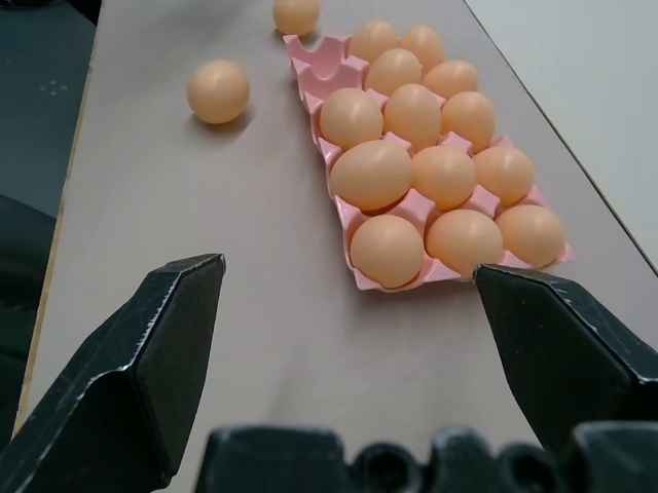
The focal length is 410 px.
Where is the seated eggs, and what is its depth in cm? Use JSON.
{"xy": [410, 113], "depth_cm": 26.4}
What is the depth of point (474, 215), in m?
0.223
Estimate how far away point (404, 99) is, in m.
0.267
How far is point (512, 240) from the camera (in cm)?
23.1
